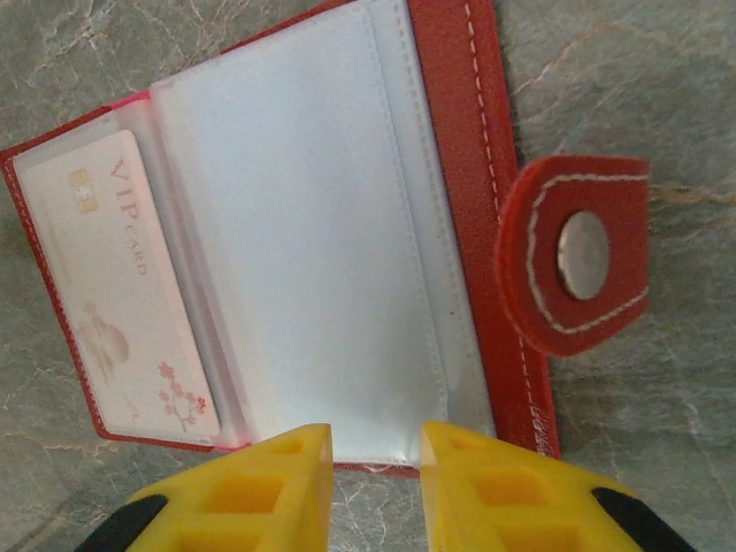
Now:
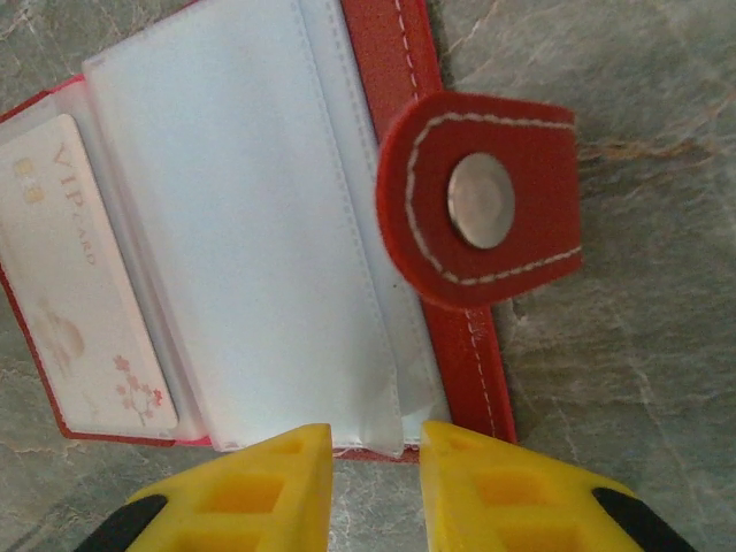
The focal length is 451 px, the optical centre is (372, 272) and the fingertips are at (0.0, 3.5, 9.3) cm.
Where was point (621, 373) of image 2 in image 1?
[671, 404]
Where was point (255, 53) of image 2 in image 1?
[324, 83]
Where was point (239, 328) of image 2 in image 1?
[290, 343]
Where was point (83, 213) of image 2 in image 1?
[137, 225]
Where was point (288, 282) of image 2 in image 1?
[343, 302]
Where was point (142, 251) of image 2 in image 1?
[196, 264]
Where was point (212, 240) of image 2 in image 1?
[267, 258]
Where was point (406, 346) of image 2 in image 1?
[459, 371]
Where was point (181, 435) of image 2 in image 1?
[221, 442]
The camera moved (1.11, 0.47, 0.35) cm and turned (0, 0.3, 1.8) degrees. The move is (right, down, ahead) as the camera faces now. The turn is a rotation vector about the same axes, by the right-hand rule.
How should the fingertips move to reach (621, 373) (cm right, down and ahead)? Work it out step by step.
Same point in image 1: (671, 404)
Lens distortion: small
Without the rotation = (671, 404) rotated by (0, -0.3, -1.8) degrees = (672, 394)
Disparity in x = 672 - 621 = 51 px
Pixels from centre = 672 - 372 = 300 px
Depth = (focal length * move right - pixels from centre * move ahead) / disparity = (451 * 1.11 - 300 * 0.35) / 51 = (500.61 - 105) / 51 = 395.61 / 51 = 7.8 cm
Right of the camera = (x - centre x) * depth / focal length = (621 - 372) * 7.8 / 451 = 4.3 cm
Down from the camera = (y - centre y) * depth / focal length = (373 - 272) * 7.8 / 451 = 1.7 cm
From the fingertips = (right, down, depth) - fingertips = (4.3, 1.7, 7.8) - (0.0, 3.5, 9.3) = (4.3, -1.8, -1.5) cm
Would closing now pinch that exact spot? no
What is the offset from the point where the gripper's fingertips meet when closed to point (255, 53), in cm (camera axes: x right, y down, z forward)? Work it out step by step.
Same point in image 1: (324, 83)
Lens distortion: small
Without the rotation = (324, 83) rotated by (0, -0.3, -1.8) degrees = (316, 85)
Disparity in x = 316 - 255 = 61 px
Pixels from centre = 316 - 372 = -56 px
Depth = (focal length * move right - pixels from centre * move ahead) / disparity = (451 * 1.11 - (-56) * 0.35) / 61 = (500.61 - (-19.6)) / 61 = 520.21 / 61 = 8.5 cm
Right of the camera = (x - centre x) * depth / focal length = (255 - 372) * 8.5 / 451 = -2.2 cm
Down from the camera = (y - centre y) * depth / focal length = (53 - 272) * 8.5 / 451 = -4.1 cm
From the fingertips = (right, down, depth) - fingertips = (-2.2, -4.1, 8.5) - (0.0, 3.5, 9.3) = (-2.2, -7.6, -0.8) cm
Would closing now pinch that exact spot? no
